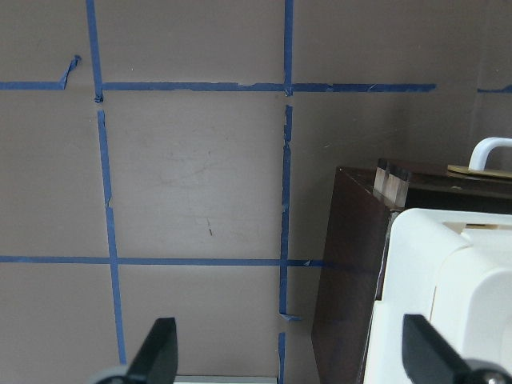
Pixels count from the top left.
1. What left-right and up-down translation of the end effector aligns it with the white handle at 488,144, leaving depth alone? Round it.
Right: 21 centimeters, up: 8 centimeters.
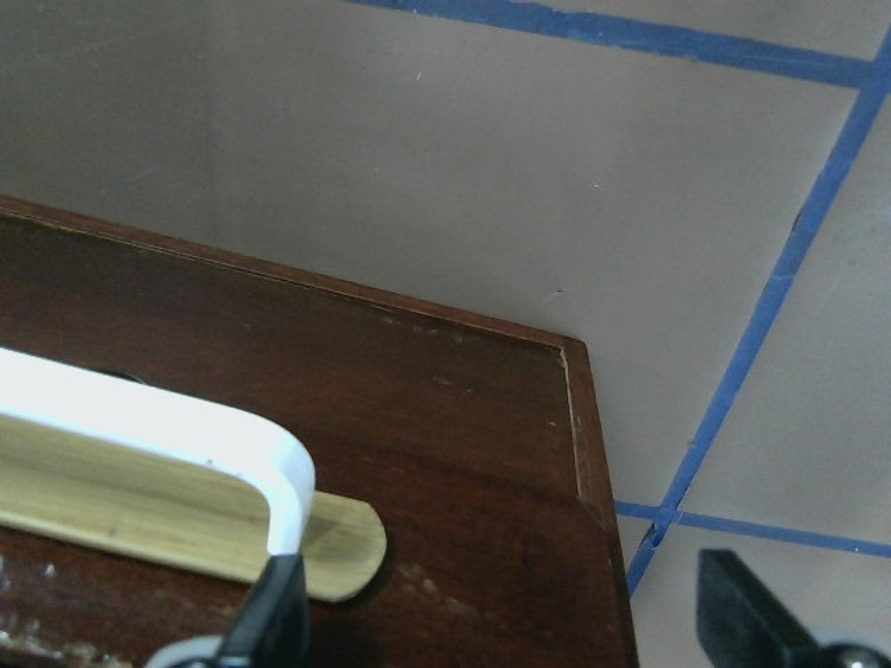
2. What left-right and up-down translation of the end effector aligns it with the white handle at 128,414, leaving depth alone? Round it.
Left: 8 centimeters, up: 4 centimeters.
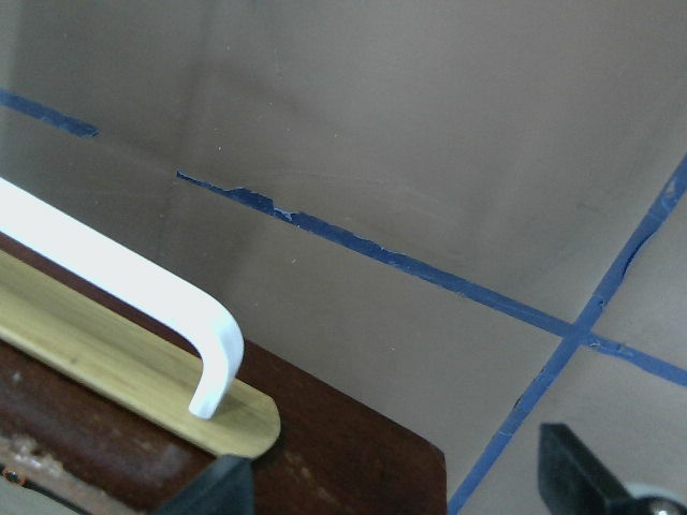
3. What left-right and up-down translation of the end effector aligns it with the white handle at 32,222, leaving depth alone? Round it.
Left: 10 centimeters, up: 7 centimeters.
